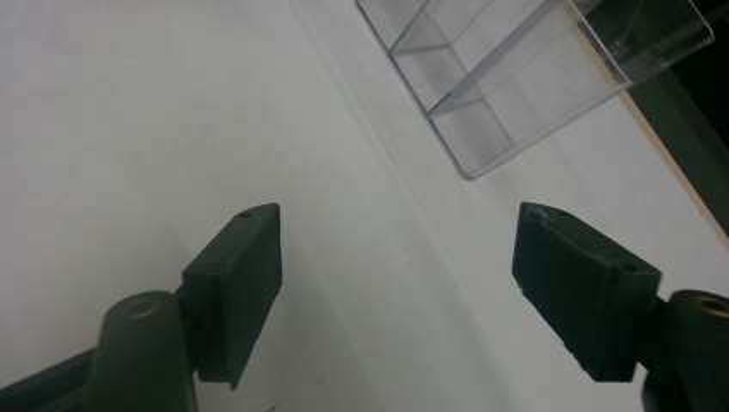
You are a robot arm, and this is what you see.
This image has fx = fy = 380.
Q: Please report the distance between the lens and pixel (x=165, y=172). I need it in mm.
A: 135
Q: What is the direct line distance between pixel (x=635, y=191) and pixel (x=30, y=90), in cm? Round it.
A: 37
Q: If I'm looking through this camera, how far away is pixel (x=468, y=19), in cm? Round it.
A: 17
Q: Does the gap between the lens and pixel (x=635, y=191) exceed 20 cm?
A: yes
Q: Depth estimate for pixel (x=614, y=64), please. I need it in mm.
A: 132
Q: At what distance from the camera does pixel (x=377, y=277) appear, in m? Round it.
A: 0.16
